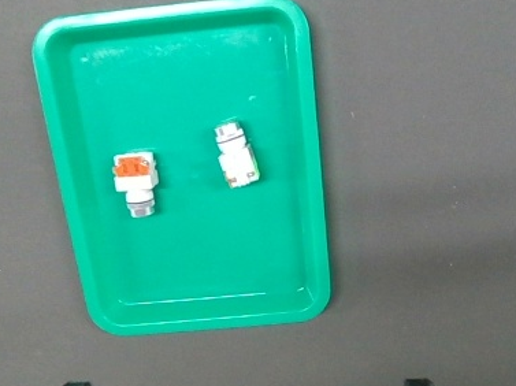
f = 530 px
From the viewpoint of this photo, the green tray at pixel (186, 266) is 0.585 meters away.
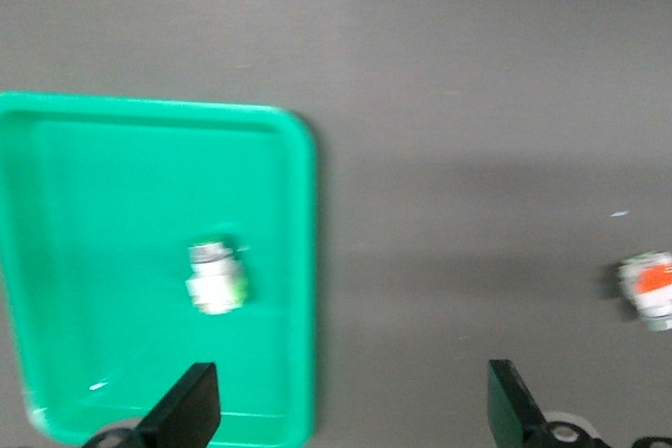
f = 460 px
From the viewpoint of this photo, the green tray at pixel (107, 166) is 0.389 meters away.
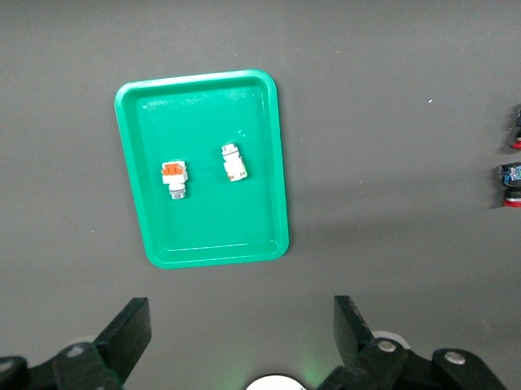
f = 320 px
From the viewpoint of this photo, the green tray at pixel (212, 231) is 0.595 meters away.
